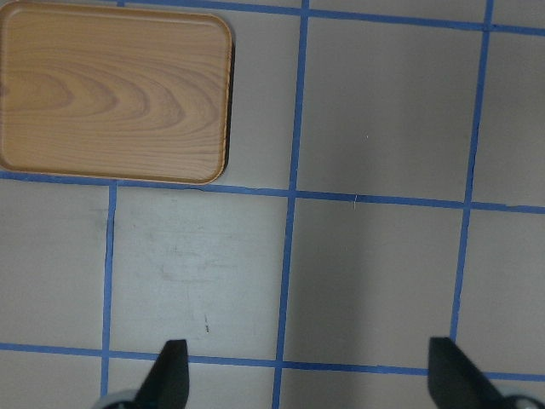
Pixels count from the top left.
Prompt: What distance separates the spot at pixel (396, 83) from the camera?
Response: 52.9 cm

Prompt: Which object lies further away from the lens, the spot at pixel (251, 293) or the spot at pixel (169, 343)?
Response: the spot at pixel (251, 293)

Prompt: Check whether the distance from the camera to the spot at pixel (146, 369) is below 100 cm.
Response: yes

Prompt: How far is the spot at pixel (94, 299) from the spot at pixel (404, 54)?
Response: 53.8 cm

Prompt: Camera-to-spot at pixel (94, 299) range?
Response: 54.3 cm

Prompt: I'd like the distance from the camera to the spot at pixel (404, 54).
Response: 52.7 cm

